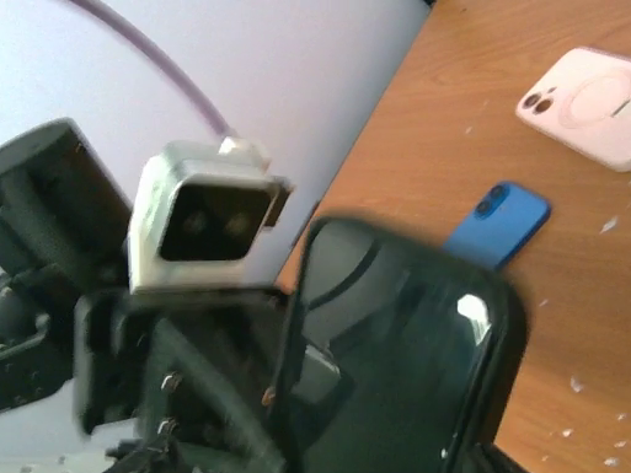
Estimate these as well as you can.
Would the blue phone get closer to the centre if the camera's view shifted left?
no
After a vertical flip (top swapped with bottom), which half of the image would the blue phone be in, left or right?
right
